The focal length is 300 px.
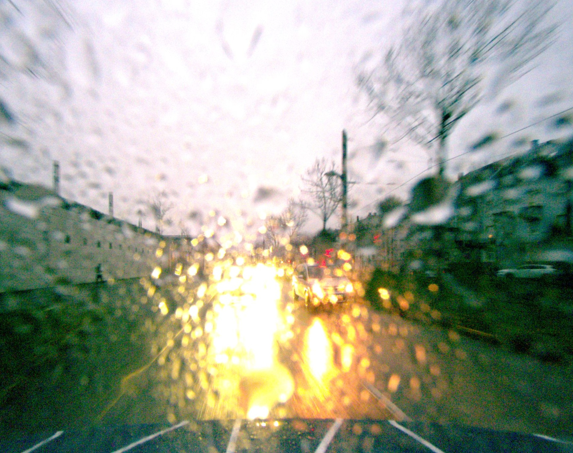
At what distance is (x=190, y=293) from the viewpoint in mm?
16960

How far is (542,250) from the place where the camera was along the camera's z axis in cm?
4300

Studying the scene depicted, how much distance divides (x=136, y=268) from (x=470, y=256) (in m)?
49.8

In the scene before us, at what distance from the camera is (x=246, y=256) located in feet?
44.9

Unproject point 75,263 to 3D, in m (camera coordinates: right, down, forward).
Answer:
(-15.72, 2.59, 19.87)

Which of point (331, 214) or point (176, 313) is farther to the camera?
point (331, 214)

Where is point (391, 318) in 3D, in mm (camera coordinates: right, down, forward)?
(2964, 2736, 9025)

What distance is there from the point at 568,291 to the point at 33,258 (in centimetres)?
2880

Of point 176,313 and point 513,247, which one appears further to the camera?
point 513,247

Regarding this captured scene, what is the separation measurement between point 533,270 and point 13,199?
1710 inches

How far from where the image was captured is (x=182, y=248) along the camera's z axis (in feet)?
186

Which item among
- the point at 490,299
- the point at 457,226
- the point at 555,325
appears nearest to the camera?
the point at 555,325

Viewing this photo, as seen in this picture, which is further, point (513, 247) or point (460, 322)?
point (513, 247)

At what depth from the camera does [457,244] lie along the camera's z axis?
57590 mm

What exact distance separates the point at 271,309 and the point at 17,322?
797cm

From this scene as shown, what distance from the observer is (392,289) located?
58.6ft

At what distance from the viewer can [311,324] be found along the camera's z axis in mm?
10801

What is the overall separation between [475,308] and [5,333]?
43.5ft

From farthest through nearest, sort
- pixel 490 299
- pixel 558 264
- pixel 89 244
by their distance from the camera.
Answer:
1. pixel 558 264
2. pixel 89 244
3. pixel 490 299

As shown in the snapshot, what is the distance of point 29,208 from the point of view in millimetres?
15544

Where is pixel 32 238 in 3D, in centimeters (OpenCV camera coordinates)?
(-1501, 59, 1559)

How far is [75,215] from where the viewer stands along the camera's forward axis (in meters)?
20.4

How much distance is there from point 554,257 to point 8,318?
172 feet
